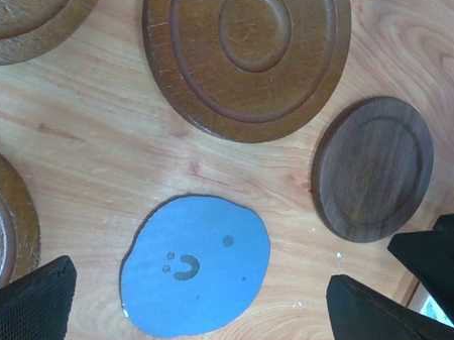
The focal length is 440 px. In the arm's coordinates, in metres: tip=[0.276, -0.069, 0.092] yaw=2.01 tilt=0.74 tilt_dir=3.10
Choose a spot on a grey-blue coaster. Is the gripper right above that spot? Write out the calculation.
Grey-blue coaster: at (196, 265)
Spot straight below the gripper: (141, 223)
Offset right in the picture ≈ 0.030 m
Offset up in the picture ≈ -0.025 m
Picture right, in the arm's axes = (cos(yaw), sin(yaw)) = (cos(2.01), sin(2.01)) = (-0.425, 0.905)
Picture up, in the arm's axes = (-sin(yaw), cos(yaw)) = (-0.905, -0.425)
Move = offset right × picture right + offset up × picture up = 0.030 × (-0.425, 0.905) + (-0.025) × (-0.905, -0.425) = (0.010, 0.038) m
Goal = tip + move = (0.276, -0.069) + (0.010, 0.038) = (0.286, -0.031) m
Distance to move = √(0.010² + 0.038²) = 0.039 m
Lined up (within 0.02 m)? 0.039 ≥ 0.02, so no
